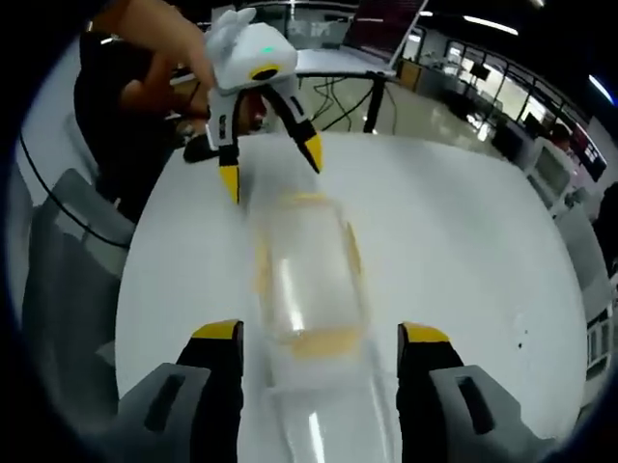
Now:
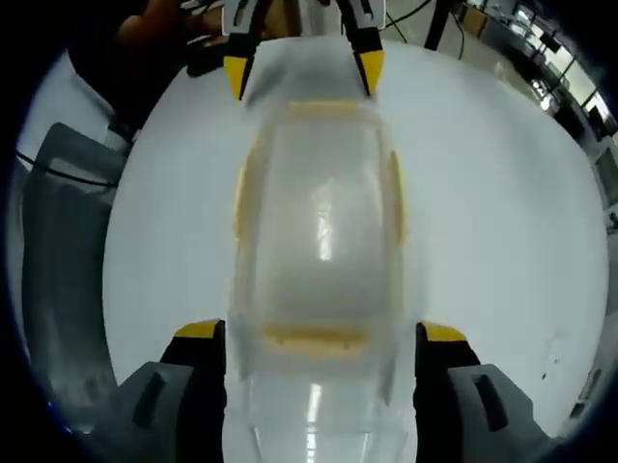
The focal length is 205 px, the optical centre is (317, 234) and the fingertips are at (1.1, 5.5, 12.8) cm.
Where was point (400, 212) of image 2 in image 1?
[357, 259]
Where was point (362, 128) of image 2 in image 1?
[325, 211]
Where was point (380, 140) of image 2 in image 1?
[339, 216]
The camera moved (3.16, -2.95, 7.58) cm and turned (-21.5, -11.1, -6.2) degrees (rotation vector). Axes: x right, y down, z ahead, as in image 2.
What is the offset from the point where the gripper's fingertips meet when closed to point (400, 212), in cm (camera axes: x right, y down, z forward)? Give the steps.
Same point in image 1: (357, 259)
Lens distortion: too large to triangulate
Depth by eye: about 13.8 cm
Right of the camera: about 5.9 cm
Down from the camera: about -1.6 cm
From the fingertips = (right, down, depth) - fingertips = (5.9, -1.6, 13.8) - (1.1, 5.5, 12.8) = (4.8, -7.1, 1.0) cm
Between the fingers? no
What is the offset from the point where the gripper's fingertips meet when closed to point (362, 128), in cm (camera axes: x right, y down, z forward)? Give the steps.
Same point in image 1: (325, 211)
Lens distortion: too large to triangulate
Depth by eye: about 15.5 cm
Right of the camera: about 3.8 cm
Down from the camera: about -9.1 cm
From the fingertips = (right, down, depth) - fingertips = (3.8, -9.1, 15.5) - (1.1, 5.5, 12.8) = (2.7, -14.6, 2.7) cm
Between the fingers? no
